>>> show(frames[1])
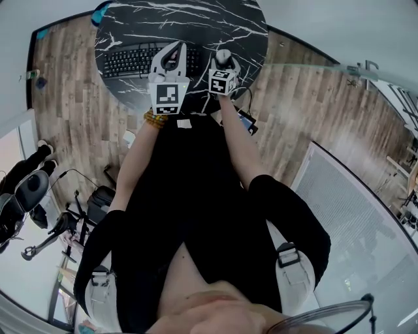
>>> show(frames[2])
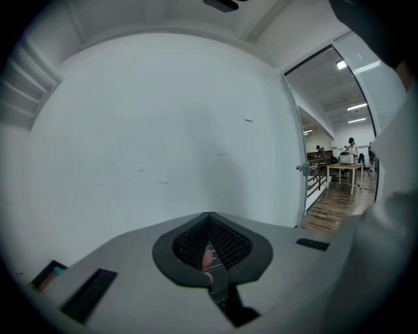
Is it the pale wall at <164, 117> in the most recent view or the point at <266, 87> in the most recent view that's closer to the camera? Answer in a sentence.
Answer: Between the pale wall at <164, 117> in the most recent view and the point at <266, 87> in the most recent view, the one that comes first in depth is the pale wall at <164, 117> in the most recent view.
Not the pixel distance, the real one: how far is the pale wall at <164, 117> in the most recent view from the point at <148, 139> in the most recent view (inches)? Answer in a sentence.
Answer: The real-world distance between the pale wall at <164, 117> in the most recent view and the point at <148, 139> in the most recent view is approximately 6 inches.
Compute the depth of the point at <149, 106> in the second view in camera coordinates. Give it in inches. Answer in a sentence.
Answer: The point at <149, 106> in the second view has a depth from the camera of 20 inches.
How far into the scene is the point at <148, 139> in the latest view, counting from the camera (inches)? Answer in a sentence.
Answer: The image puts the point at <148, 139> in the latest view at a depth of 20 inches.
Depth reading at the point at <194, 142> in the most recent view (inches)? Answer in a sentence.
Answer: The distance from the camera to the point at <194, 142> in the most recent view is 23 inches.
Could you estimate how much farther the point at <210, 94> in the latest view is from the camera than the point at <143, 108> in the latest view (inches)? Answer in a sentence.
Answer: Taking the point at <143, 108> in the latest view as the reference, the point at <210, 94> in the latest view is farther away by 6 inches.
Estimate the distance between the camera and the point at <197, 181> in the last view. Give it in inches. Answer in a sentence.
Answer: In camera coordinates, the point at <197, 181> in the last view has a depth of 24 inches.
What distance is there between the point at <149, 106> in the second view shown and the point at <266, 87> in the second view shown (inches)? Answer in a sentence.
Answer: In the real scene, the point at <149, 106> in the second view shown and the point at <266, 87> in the second view shown are separated by 47 inches, point to point.
